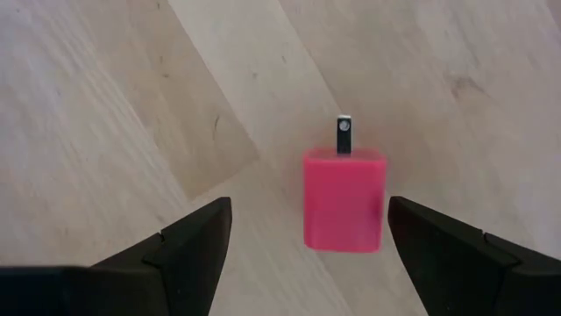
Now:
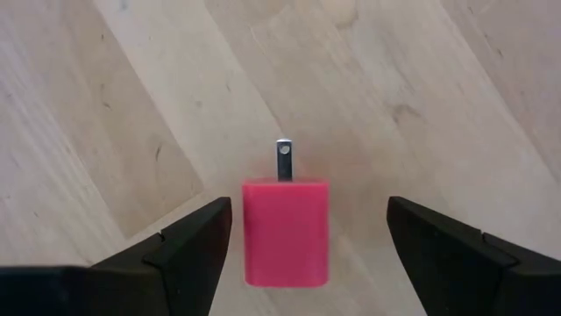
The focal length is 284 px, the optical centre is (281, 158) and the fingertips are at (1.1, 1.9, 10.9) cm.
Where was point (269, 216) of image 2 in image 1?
[325, 189]
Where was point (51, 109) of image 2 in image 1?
[117, 81]
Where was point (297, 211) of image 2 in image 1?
[355, 186]
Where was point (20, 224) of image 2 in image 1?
[98, 182]
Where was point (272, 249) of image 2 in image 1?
[329, 219]
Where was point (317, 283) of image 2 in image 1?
[369, 250]
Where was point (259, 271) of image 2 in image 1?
[315, 236]
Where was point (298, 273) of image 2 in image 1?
[351, 240]
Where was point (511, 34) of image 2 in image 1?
out of view
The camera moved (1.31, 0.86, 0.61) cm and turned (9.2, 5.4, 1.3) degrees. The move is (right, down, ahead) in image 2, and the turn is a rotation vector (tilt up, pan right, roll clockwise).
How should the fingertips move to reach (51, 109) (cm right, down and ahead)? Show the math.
Same point in image 1: (117, 81)
Lens distortion: small
Without the rotation = (117, 81) rotated by (-9.2, -5.4, -1.3) degrees = (84, 129)
Shift in x = 84 - 51 = 33 px
Pixels from centre = 84 - 281 = -197 px
Depth = (focal length * move right - pixels from centre * move ahead) / shift = (284 * 1.31 - (-197) * 0.61) / 33 = (372.04 - (-120.17)) / 33 = 492.21 / 33 = 14.9 cm
Right of the camera ~ -12.3 cm
Down from the camera ~ -2.6 cm
Offset = (right, down, depth) - fingertips = (-12.3, -2.6, 14.9) - (1.1, 1.9, 10.9) = (-13.4, -4.5, 4.0) cm
Between the fingers? no
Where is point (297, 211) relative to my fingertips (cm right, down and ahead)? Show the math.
Same point in image 1: (355, 186)
Lens distortion: small
Without the rotation = (355, 186) rotated by (-9.2, -5.4, -1.3) degrees = (330, 231)
Shift in x = 330 - 297 = 33 px
Pixels from centre = 330 - 281 = 49 px
Depth = (focal length * move right - pixels from centre * move ahead) / shift = (284 * 1.31 - 49 * 0.61) / 33 = (372.04 - 29.89) / 33 = 342.15 / 33 = 10.4 cm
Right of the camera = (x - centre x) * depth / focal length = (297 - 281) * 10.4 / 284 = 0.6 cm
Down from the camera = (y - centre y) * depth / focal length = (211 - 158) * 10.4 / 284 = 1.9 cm
Offset = (right, down, depth) - fingertips = (0.6, 1.9, 10.4) - (1.1, 1.9, 10.9) = (-0.5, 0.0, -0.5) cm
Between the fingers? yes
